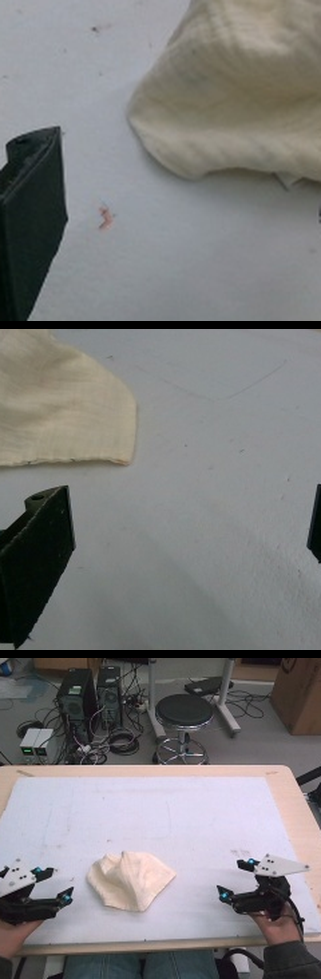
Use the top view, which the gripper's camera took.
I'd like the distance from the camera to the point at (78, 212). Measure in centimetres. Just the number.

18.6

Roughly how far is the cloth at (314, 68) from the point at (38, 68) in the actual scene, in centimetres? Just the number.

15.3

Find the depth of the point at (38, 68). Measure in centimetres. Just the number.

24.4

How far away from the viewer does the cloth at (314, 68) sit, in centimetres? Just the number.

17.9

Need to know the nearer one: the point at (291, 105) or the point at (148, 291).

point at (148, 291)

